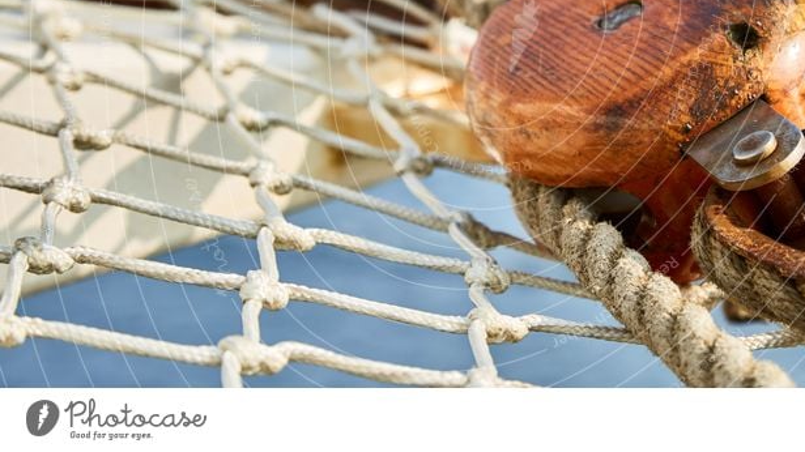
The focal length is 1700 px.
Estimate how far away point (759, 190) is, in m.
0.887
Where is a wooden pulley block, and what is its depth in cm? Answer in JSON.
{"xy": [678, 97], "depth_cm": 91.6}
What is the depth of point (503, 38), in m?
0.991
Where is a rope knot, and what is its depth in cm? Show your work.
Location: (254, 355)
Endpoints: (218, 342), (285, 366)
Apparent size = √((285 - 218)² + (366 - 342)²) = 71 px
True size ≈ 3.5 cm
Distance = focal length · true size / apparent size = 1700 · 3.5 / 71 = 83.8 cm
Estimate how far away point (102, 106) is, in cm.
124.7
